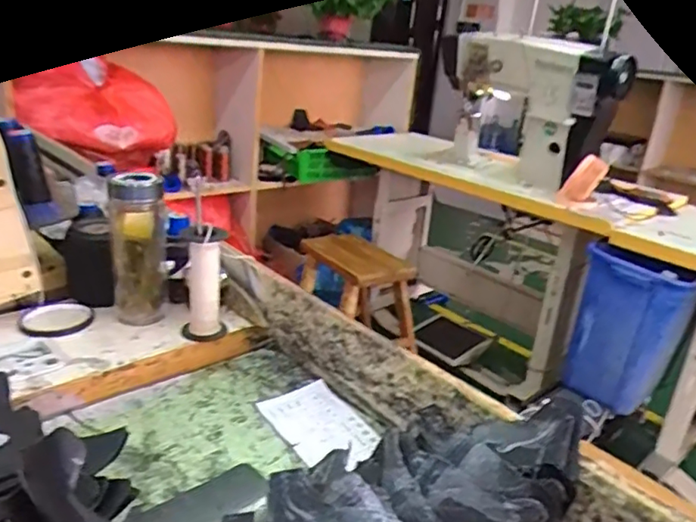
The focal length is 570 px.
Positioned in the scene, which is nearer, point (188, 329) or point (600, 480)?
point (600, 480)

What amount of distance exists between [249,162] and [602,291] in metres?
1.276

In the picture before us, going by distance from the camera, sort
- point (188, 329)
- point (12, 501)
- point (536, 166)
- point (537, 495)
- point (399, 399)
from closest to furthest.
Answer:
point (12, 501) < point (537, 495) < point (399, 399) < point (188, 329) < point (536, 166)

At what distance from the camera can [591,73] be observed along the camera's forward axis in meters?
1.530

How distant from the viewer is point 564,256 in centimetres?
172.9

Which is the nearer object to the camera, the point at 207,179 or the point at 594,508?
the point at 594,508

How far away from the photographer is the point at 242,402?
0.687 metres

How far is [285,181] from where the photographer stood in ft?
7.443

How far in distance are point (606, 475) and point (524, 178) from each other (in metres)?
1.446

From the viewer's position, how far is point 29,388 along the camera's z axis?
0.636 metres

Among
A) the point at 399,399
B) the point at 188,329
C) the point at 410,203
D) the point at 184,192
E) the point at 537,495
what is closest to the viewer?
the point at 537,495

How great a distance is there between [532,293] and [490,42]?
1020 mm

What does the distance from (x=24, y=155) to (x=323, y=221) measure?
186.1 cm

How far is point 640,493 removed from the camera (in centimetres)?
46.9

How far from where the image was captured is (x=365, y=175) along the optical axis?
250.6 cm

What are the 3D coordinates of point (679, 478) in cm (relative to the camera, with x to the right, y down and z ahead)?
(95.5, 62.6, 165.1)

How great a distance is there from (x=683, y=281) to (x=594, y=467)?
1096 millimetres

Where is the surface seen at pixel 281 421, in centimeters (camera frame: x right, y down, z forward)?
(-7.6, 18.4, 66.0)

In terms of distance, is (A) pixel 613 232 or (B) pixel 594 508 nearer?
(B) pixel 594 508

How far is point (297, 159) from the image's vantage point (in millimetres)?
2190

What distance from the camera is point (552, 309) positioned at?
1.804 m

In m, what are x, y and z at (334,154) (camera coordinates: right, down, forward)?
(-0.053, -0.423, 2.281)

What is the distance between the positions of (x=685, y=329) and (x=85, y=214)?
145.5 cm
